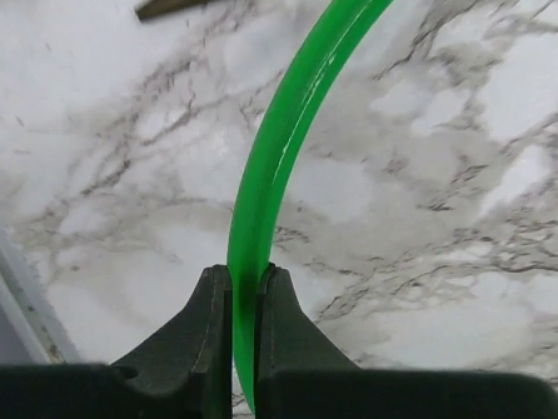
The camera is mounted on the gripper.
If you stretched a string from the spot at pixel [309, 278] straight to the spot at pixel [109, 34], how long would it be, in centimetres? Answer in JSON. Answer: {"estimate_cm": 15.1}
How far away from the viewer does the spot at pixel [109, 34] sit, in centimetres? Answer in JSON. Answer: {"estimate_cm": 22.6}
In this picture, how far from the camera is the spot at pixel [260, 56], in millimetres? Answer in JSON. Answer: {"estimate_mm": 225}
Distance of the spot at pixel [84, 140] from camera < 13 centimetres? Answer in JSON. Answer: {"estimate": false}
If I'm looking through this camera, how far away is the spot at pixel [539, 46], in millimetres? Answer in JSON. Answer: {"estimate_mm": 218}
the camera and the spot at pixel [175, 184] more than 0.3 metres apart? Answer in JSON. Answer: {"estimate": false}
